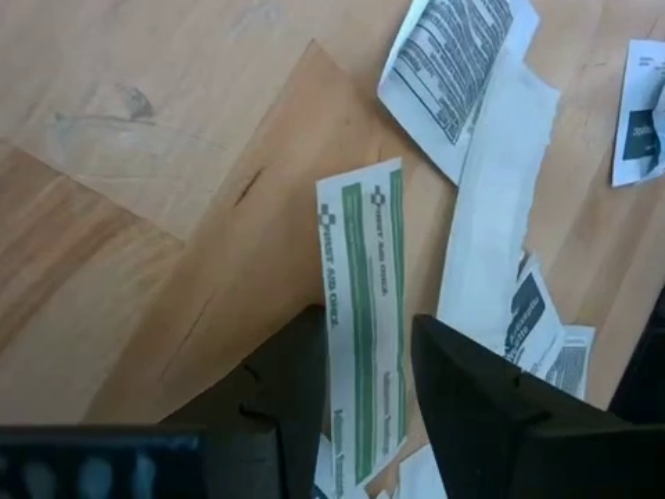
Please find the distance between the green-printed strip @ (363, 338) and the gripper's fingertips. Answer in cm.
0.5 centimeters
